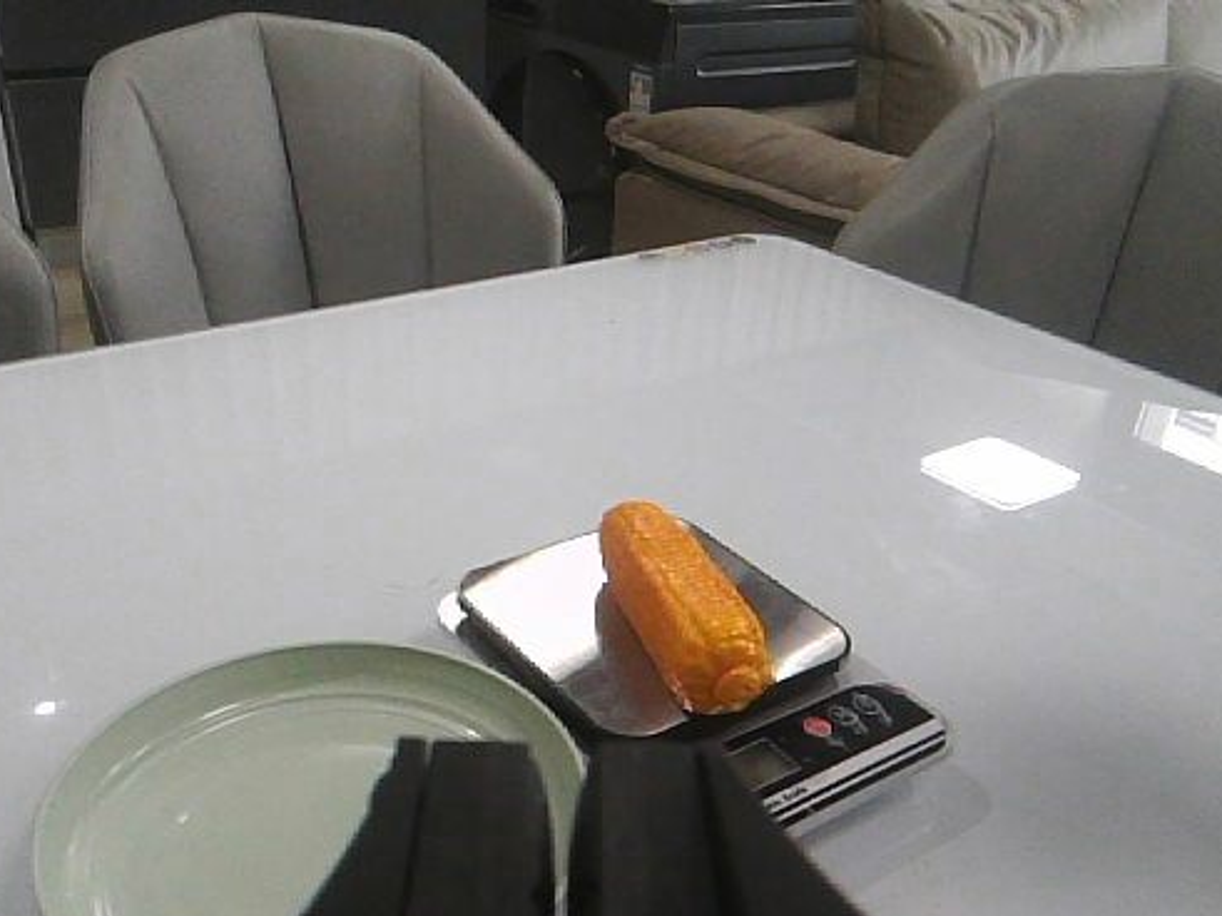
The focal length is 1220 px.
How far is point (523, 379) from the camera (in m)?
0.87
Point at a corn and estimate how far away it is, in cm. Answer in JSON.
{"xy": [703, 635], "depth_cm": 47.2}
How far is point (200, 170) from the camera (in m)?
1.18
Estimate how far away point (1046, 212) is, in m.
1.16
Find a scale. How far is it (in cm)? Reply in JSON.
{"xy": [830, 728], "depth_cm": 50.7}
